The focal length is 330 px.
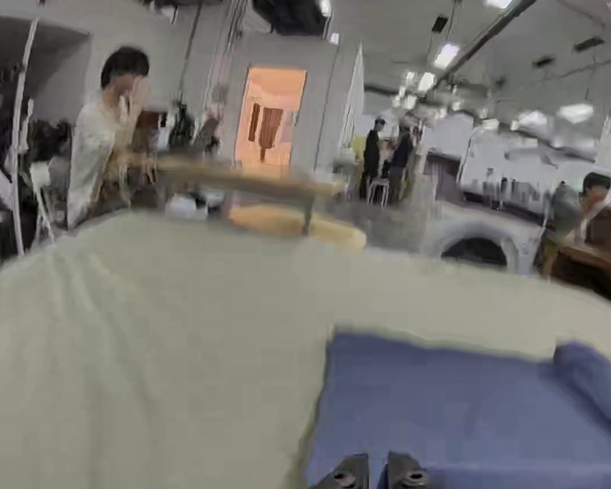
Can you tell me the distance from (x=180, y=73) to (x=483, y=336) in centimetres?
636.4

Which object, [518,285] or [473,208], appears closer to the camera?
[518,285]

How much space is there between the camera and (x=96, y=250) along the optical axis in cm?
69.0

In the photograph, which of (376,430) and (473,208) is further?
(473,208)

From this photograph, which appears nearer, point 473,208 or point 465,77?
point 473,208

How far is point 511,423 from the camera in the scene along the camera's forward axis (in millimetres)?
308

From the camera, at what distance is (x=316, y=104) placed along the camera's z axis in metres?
5.888

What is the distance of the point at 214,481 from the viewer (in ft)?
0.750

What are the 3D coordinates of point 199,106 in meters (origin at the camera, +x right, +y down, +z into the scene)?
(-1.928, -2.470, 5.467)

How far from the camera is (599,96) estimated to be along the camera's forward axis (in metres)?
4.830

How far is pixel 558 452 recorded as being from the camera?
0.253 metres

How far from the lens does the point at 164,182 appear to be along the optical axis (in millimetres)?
1527

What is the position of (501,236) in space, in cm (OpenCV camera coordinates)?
(88.7, -6.8, 132.3)

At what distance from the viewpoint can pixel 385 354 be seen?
435 mm

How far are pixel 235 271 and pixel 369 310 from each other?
28.7cm

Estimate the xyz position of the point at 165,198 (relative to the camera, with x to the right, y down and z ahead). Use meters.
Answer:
(-0.715, -0.256, 1.614)

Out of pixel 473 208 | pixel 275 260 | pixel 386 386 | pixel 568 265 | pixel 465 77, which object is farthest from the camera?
pixel 465 77

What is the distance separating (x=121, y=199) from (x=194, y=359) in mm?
1215

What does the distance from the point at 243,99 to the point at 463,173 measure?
5182 millimetres

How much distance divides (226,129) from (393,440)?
649.9 centimetres

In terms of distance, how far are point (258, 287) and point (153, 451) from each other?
1.281 feet

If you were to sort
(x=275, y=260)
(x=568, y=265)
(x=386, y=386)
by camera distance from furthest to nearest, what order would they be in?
(x=568, y=265), (x=275, y=260), (x=386, y=386)

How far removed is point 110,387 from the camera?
0.313 metres
